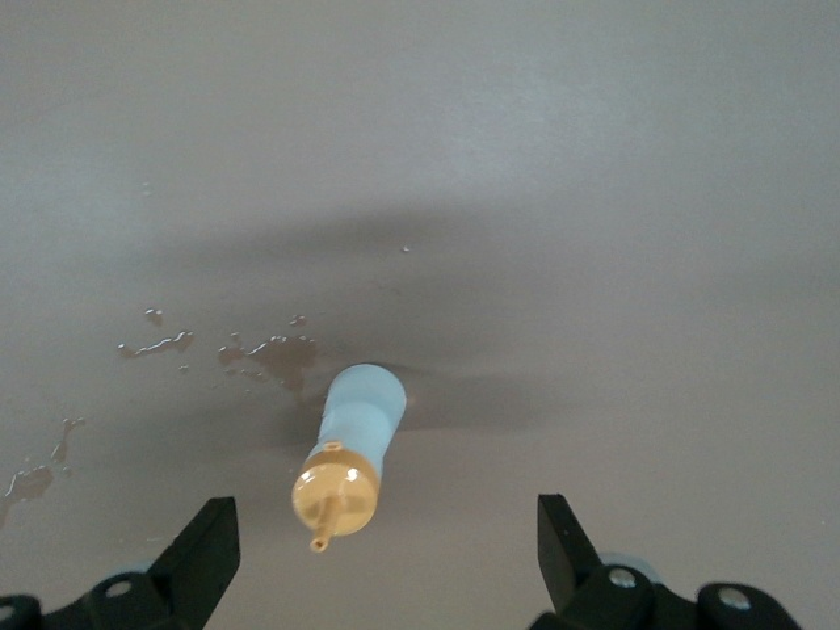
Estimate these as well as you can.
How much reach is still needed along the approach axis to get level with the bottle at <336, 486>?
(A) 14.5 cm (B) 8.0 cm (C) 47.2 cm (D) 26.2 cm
(A)
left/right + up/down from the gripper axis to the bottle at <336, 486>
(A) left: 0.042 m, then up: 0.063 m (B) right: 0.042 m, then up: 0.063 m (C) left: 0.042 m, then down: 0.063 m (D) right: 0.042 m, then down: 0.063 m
(C)
